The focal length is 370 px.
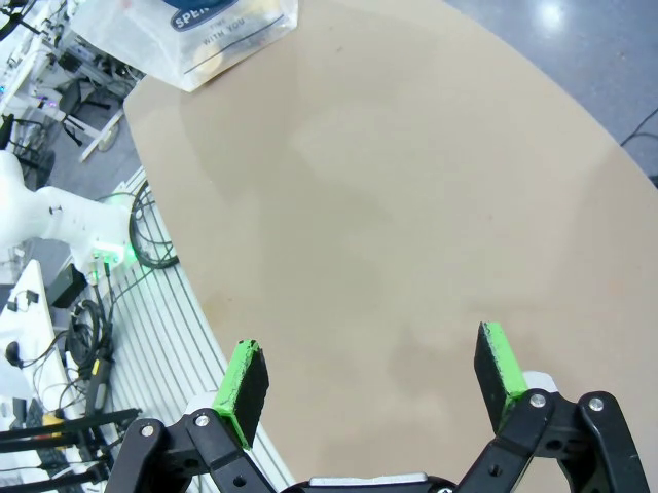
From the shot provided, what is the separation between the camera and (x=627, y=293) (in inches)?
9.69

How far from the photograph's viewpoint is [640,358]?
227 millimetres
